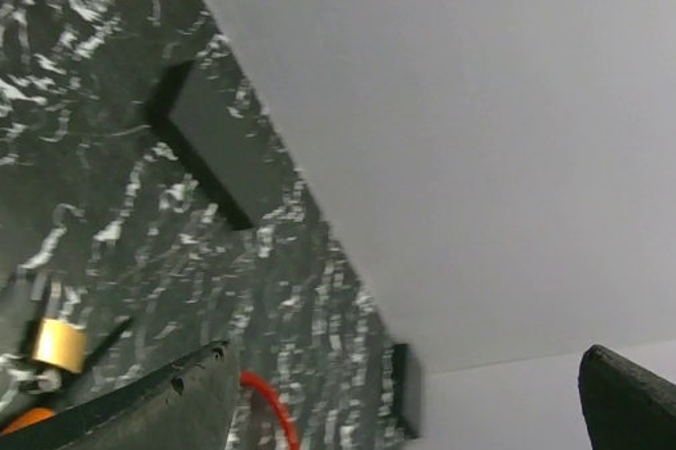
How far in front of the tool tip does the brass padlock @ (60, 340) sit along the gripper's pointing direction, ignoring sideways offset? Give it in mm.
approx. 147 mm
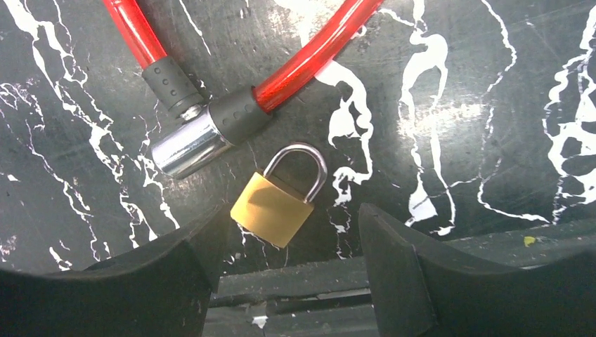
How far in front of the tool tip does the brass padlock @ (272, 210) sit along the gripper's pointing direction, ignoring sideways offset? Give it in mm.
approx. 6 mm
